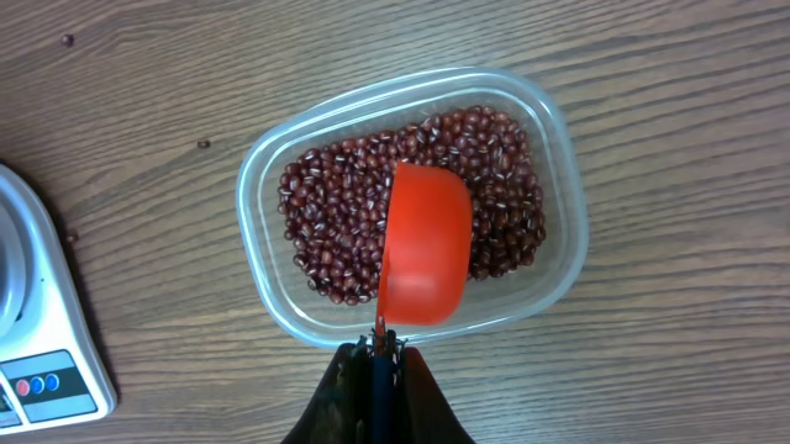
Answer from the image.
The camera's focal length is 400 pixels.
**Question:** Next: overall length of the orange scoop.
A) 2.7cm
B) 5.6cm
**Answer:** B) 5.6cm

